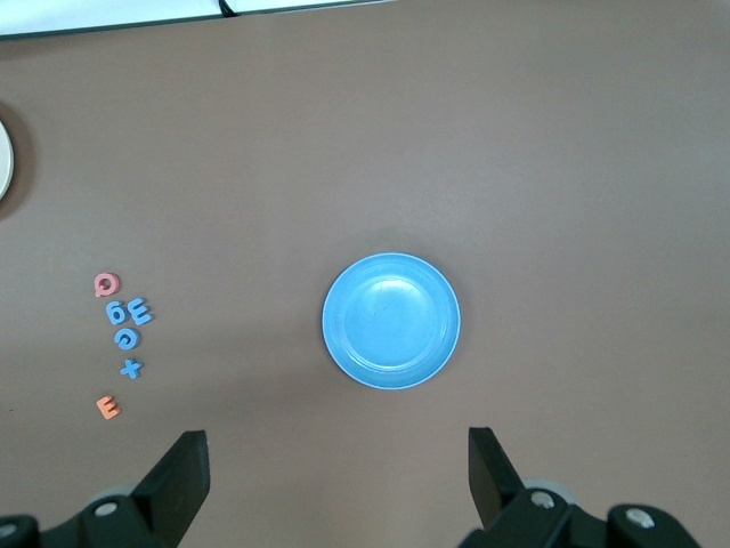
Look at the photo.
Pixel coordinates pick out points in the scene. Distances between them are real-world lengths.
how far between point (643, 54) and point (639, 94)

0.057 meters

Locate a blue plate and estimate the distance from the camera (m). (Use not visible if it's out of view.)

(390, 320), 0.652 meters

please estimate depth for point (227, 268)

0.652 meters

